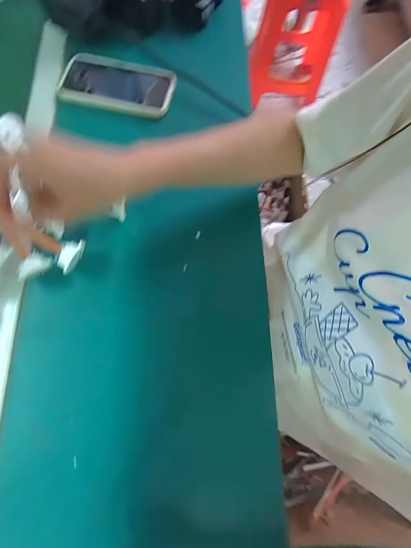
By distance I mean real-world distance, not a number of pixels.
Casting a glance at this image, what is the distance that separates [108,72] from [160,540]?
24.34 inches

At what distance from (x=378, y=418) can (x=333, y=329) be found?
0.079 meters

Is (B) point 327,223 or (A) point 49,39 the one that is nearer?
(B) point 327,223

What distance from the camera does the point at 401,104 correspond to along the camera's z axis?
0.661ft

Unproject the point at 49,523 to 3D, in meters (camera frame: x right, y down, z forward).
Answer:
(-0.171, 0.273, 0.295)

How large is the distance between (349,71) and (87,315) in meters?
1.794

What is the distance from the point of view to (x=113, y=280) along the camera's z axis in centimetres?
36.5

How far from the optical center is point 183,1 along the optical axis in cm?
43.0

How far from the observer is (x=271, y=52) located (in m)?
1.233

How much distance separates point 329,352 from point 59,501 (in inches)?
13.54

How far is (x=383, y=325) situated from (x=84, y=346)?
351mm

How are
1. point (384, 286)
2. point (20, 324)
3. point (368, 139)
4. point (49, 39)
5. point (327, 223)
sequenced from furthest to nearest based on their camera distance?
1. point (49, 39)
2. point (20, 324)
3. point (327, 223)
4. point (368, 139)
5. point (384, 286)

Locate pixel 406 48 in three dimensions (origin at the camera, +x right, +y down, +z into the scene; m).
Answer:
(0.150, -0.169, 0.201)

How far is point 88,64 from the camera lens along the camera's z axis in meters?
0.407

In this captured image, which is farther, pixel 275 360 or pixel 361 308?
pixel 275 360

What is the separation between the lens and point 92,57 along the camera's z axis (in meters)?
0.406

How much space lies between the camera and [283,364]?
353mm

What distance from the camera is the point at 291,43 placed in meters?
1.336

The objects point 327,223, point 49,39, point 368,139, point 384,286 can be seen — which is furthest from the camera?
point 49,39

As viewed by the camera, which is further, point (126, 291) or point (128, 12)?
point (128, 12)

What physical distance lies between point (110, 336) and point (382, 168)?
372mm

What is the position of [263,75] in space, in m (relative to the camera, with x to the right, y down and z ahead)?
(0.292, -1.003, 1.358)

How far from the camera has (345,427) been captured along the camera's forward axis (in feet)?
0.983
